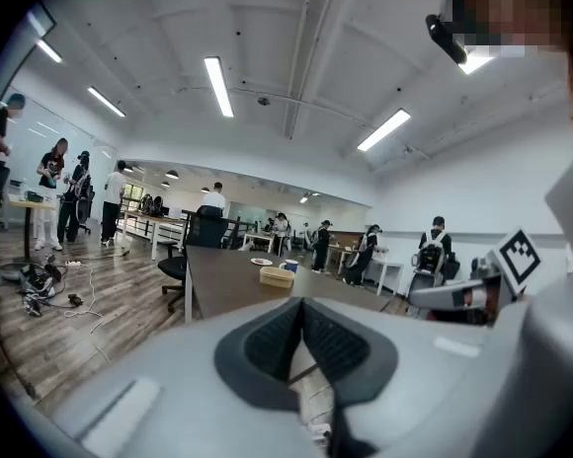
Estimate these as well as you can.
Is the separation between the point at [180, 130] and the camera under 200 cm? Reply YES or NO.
NO
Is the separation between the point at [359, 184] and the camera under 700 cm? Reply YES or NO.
YES
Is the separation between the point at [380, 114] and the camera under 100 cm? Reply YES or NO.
NO
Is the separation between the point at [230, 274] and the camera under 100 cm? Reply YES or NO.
YES
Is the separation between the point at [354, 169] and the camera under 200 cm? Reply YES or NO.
NO
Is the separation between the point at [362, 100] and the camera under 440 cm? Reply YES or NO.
YES
